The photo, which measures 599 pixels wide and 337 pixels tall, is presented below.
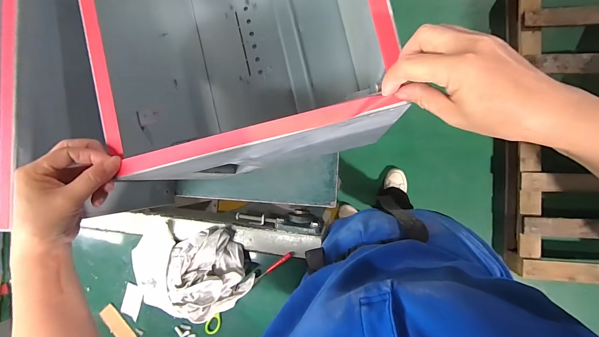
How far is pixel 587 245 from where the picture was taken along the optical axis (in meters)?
0.978

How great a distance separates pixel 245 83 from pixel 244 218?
0.915ft

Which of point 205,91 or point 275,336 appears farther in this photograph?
point 205,91

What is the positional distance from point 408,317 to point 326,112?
0.591 ft

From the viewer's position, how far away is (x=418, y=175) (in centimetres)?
122.3

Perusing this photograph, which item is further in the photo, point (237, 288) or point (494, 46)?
point (237, 288)

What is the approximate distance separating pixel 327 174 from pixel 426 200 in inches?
31.84

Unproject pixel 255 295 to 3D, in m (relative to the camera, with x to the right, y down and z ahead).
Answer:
(-0.088, 0.255, 0.590)

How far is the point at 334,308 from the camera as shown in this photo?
0.262m

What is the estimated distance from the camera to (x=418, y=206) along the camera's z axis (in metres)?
1.228

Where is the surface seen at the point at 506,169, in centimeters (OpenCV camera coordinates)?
(81.0, 0.4, 115.4)

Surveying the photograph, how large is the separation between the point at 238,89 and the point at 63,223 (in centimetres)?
41.6

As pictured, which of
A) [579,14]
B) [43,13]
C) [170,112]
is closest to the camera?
[43,13]

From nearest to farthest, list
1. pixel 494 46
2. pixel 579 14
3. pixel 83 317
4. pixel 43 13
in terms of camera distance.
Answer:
pixel 494 46, pixel 83 317, pixel 43 13, pixel 579 14

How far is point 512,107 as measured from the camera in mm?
190

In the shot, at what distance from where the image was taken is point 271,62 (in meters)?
0.595

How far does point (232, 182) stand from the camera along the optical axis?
2.013ft

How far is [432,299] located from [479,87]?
0.163 meters

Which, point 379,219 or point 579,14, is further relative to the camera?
point 579,14

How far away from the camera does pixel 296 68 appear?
0.573 m

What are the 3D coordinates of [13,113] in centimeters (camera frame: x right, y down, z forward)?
(-31.6, -6.1, 32.5)

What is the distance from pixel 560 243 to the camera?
1.030m

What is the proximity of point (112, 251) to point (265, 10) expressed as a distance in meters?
0.598
